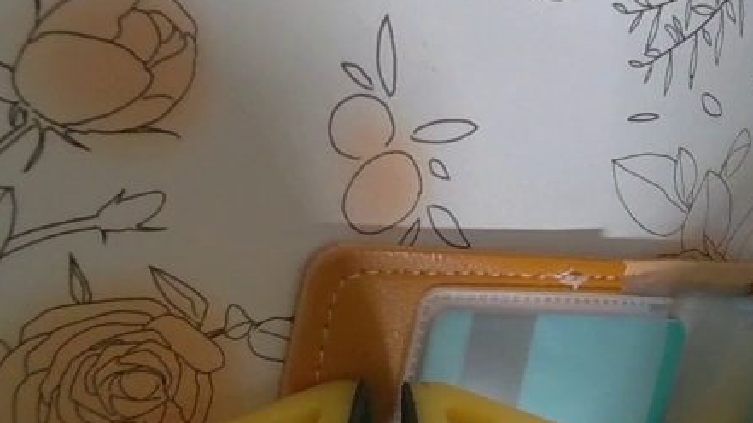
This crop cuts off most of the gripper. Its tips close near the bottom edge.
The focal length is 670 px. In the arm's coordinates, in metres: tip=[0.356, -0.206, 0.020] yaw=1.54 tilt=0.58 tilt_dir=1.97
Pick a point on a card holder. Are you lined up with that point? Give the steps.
Card holder: pixel (333, 304)
Where the gripper would land: (378, 405)
Offset right in the image ≈ -0.006 m
Offset up in the image ≈ 0.017 m
Image right, in the arm's axes = (cos(yaw), sin(yaw)) = (cos(1.54), sin(1.54)) = (0.031, 1.000)
Image up, in the arm's axes = (-sin(yaw), cos(yaw)) = (-1.000, 0.031)
Move = offset right · image right + offset up · image up = -0.006 · (0.031, 1.000) + 0.017 · (-1.000, 0.031) = (-0.017, -0.005) m
New position = tip + move = (0.356, -0.206) + (-0.017, -0.005) = (0.339, -0.211) m
Distance to move = √((-0.017)² + (-0.005)²) = 0.018 m
Lined up (within 0.02 m)? 0.018 < 0.02, so yes
